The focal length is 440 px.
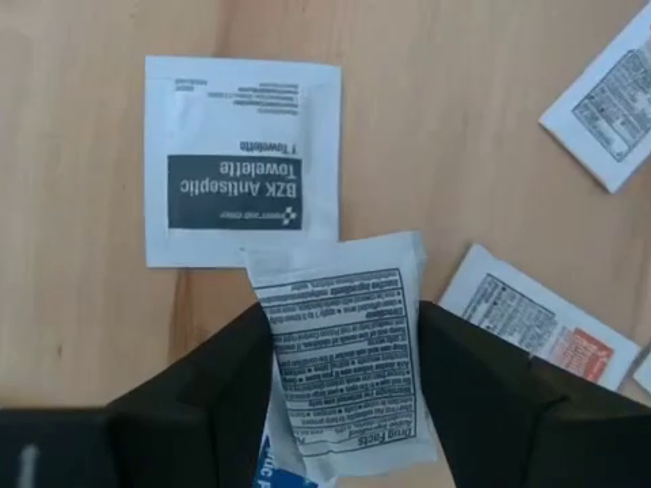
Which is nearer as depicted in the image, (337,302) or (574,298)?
(337,302)

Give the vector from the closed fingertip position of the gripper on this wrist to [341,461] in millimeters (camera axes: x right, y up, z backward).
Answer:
(-1, -35, 0)

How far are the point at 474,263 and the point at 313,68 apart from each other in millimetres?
71

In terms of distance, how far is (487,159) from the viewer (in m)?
0.127

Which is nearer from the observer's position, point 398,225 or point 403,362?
point 403,362

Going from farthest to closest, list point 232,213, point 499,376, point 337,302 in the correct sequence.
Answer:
1. point 232,213
2. point 337,302
3. point 499,376

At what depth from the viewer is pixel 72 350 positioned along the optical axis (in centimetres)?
11.7

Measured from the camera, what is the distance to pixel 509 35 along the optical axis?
0.126 m

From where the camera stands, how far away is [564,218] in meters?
0.131

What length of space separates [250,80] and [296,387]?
8.0 cm

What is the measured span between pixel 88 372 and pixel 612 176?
160 millimetres

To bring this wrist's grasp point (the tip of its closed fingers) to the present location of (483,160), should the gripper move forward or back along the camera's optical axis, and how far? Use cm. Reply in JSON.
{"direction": "forward", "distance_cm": 1.8}

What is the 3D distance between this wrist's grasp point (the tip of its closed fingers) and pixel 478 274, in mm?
45

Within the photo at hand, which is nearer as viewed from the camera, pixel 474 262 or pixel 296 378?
pixel 296 378

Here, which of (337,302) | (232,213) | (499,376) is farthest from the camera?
(232,213)

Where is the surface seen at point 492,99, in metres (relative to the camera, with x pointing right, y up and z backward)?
(0.047, 0.041, -0.127)

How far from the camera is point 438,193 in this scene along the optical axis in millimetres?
126

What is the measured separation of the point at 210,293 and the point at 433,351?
6.2cm

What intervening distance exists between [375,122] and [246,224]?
4.6 centimetres

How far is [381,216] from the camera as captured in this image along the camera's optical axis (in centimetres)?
12.5

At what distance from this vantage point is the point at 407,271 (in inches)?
3.89

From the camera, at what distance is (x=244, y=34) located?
0.118m

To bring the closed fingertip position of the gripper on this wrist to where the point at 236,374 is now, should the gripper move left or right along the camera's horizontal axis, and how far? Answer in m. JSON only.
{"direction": "left", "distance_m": 0.019}

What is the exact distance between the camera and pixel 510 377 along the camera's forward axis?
6.8 centimetres

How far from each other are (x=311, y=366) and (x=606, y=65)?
0.120 metres

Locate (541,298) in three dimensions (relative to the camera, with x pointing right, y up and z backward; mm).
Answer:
(64, -16, -131)

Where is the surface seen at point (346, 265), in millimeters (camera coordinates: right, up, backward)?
(5, -5, -98)
